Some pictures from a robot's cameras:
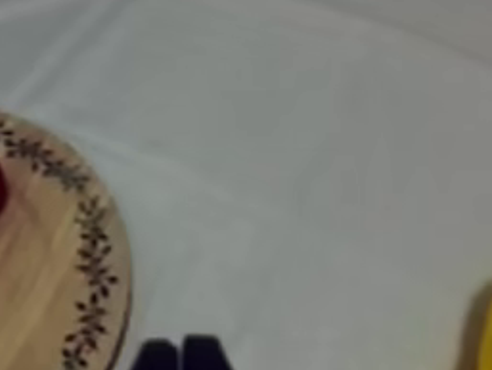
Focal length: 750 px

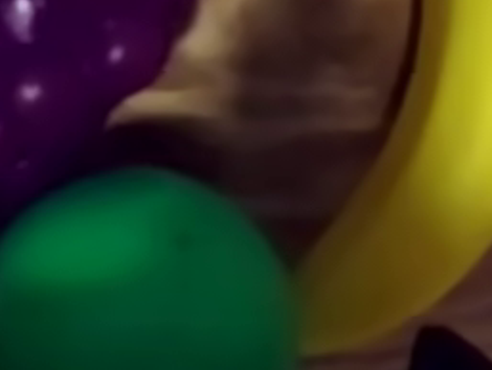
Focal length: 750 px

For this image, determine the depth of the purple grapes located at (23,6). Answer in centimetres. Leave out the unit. 11.2
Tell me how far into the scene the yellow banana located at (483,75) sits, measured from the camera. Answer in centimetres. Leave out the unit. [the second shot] 12.5
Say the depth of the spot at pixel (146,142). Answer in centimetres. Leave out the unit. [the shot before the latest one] 53.2
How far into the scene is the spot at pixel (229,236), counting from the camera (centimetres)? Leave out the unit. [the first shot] 48.8
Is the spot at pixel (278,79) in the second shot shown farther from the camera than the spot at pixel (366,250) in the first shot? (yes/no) no
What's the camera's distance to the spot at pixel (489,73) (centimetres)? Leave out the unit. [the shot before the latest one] 60.4
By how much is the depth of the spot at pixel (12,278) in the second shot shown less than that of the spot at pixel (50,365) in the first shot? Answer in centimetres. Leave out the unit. 29.5
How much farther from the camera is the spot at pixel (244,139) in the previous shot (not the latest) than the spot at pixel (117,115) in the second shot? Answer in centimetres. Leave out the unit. 38.0
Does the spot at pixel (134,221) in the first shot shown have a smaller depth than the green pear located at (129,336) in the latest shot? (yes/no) no
